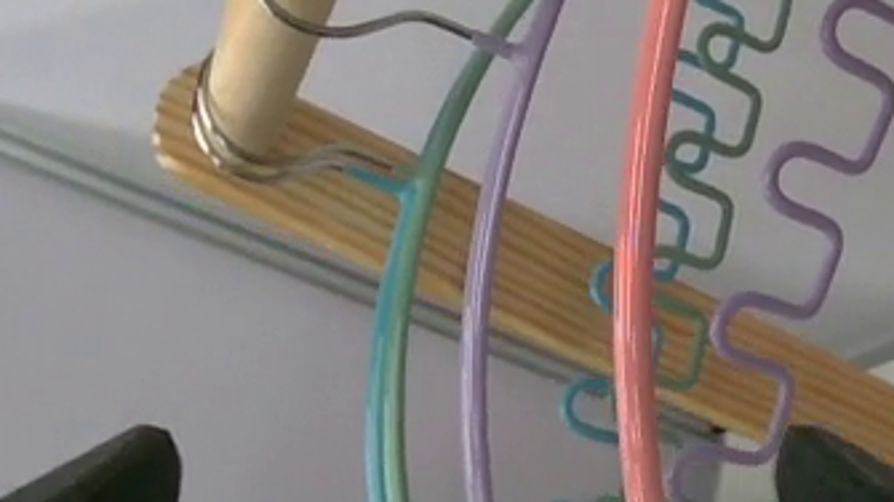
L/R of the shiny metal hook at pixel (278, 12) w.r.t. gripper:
left
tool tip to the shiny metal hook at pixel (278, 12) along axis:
0.138 m
